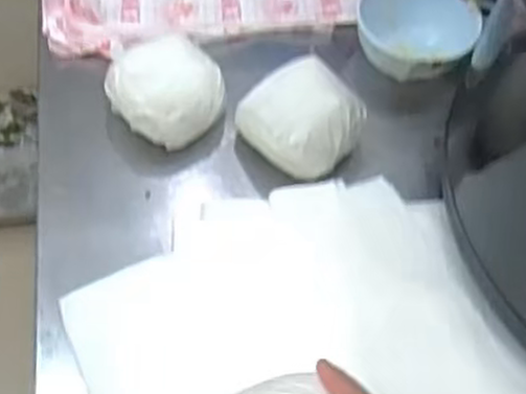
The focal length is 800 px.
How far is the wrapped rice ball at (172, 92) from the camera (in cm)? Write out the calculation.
Opposite edges: (122, 49), (206, 133)
True size ~ 8.8 cm
Size in pixels = sqrt((206 - 122)**2 + (133 - 49)**2) = 119 px
Distance from the camera = focal length * true size / size in pixels = 800 * 8.8 / 119 = 59.2 cm
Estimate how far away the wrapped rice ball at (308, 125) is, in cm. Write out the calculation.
Opposite edges: (263, 79), (343, 160)
True size ~ 8.2 cm
Size in pixels = sqrt((343 - 263)**2 + (160 - 79)**2) = 114 px
Distance from the camera = focal length * true size / size in pixels = 800 * 8.2 / 114 = 57.5 cm
